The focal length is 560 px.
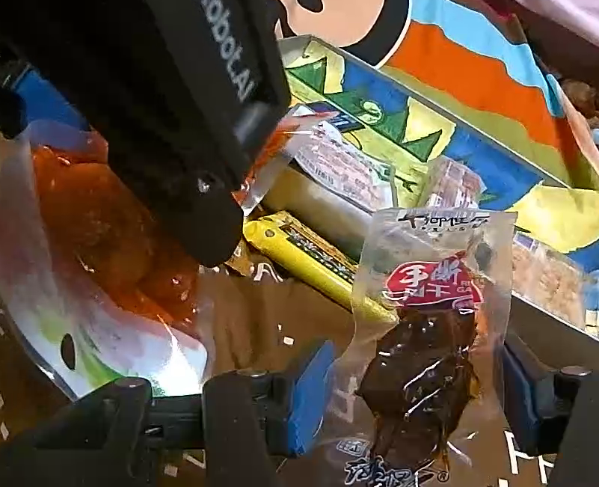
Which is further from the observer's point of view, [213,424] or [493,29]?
[493,29]

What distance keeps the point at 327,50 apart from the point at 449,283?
17.82 inches

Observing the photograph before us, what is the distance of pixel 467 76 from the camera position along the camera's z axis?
605 millimetres

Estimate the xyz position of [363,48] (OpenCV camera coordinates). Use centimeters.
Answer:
(6.7, -21.5, 59.2)

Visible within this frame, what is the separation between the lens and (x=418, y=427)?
0.124 meters

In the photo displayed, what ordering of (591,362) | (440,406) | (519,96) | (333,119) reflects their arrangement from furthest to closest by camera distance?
1. (519,96)
2. (333,119)
3. (591,362)
4. (440,406)

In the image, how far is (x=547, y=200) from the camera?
50.0cm

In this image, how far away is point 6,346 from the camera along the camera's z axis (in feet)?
0.527

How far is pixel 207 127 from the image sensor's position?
69 mm

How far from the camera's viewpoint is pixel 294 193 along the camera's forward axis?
33.1cm

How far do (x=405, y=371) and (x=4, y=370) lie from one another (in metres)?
0.120

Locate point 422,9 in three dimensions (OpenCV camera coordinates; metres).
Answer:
(0.146, -0.292, 0.641)

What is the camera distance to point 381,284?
149 mm

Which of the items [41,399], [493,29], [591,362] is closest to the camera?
[41,399]

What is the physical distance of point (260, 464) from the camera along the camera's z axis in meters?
0.069

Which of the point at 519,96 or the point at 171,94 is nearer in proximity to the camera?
the point at 171,94

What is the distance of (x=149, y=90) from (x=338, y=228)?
0.877ft

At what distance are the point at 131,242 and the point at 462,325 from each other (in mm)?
84

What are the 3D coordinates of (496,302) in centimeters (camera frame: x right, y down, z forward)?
(5.0, 1.6, 13.7)

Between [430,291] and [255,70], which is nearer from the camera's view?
[255,70]

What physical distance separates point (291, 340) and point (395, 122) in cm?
33.9

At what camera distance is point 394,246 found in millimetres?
156

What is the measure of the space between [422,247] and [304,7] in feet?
1.651
